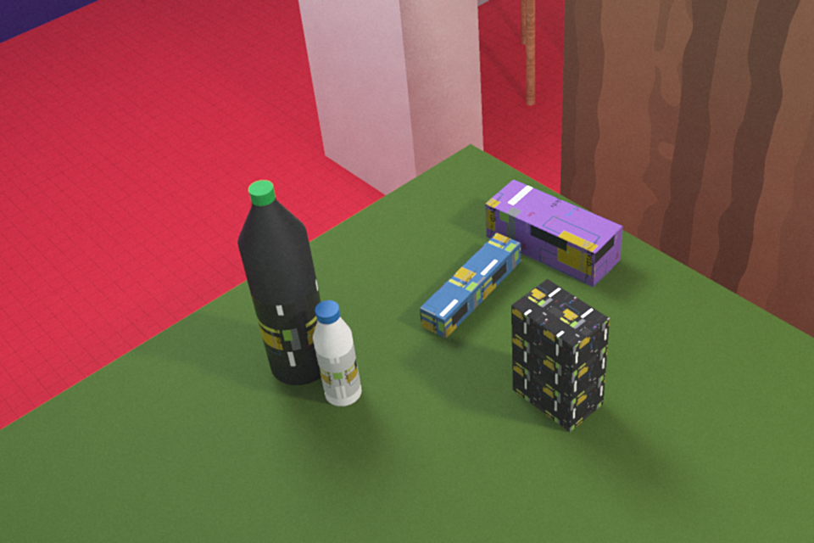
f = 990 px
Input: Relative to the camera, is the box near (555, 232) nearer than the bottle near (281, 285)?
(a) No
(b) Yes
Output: (a) No
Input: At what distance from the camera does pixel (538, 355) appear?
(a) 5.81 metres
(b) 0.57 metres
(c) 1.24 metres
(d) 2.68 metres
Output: (c) 1.24 metres
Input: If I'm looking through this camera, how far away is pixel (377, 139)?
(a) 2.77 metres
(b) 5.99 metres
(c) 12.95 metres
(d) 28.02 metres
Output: (a) 2.77 metres
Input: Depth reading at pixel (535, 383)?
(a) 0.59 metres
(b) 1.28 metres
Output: (b) 1.28 metres
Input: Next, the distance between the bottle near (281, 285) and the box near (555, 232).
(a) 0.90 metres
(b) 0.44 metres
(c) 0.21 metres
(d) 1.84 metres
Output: (b) 0.44 metres
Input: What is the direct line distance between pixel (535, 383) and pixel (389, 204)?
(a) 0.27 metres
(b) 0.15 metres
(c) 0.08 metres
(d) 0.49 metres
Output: (d) 0.49 metres
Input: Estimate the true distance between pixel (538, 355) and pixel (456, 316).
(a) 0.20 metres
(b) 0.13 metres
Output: (a) 0.20 metres
